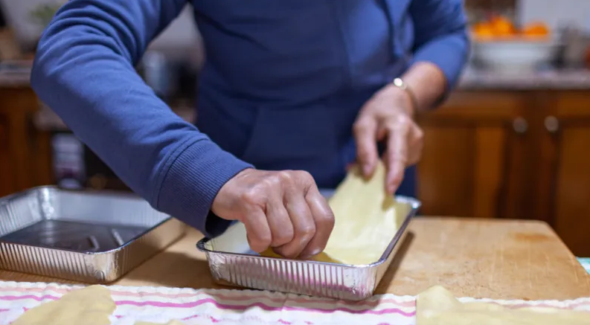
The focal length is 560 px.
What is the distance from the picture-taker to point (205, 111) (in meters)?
0.94

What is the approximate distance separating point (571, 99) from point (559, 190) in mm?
279

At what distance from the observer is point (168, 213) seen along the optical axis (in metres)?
0.63

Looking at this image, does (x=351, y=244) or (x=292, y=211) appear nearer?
(x=292, y=211)

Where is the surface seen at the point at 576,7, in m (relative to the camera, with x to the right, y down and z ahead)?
(1.09, -0.60, 2.15)

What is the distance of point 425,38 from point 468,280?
0.57m

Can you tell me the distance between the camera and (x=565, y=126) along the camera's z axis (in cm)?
169

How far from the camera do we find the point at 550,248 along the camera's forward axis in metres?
0.75

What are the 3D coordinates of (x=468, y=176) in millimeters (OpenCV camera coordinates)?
(542, 44, 1747)

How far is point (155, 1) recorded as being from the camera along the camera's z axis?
2.35 feet

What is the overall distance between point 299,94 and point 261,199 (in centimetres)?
34

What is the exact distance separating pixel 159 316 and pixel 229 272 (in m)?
0.09

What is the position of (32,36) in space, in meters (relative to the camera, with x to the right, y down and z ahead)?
(-1.12, -0.53, 2.41)

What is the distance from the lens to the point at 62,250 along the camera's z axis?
0.64 meters

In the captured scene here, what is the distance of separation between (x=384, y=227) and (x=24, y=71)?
5.21ft

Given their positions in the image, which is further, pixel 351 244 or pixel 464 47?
pixel 464 47

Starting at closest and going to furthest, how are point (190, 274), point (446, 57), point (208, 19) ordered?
point (190, 274) → point (208, 19) → point (446, 57)

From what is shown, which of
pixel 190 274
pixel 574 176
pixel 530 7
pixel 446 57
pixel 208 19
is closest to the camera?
pixel 190 274

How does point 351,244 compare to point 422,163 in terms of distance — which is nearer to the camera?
point 351,244

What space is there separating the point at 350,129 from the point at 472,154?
3.05ft

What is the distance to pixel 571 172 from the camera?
171 cm

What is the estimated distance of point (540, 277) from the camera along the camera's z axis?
66cm

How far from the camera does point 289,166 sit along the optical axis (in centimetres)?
92
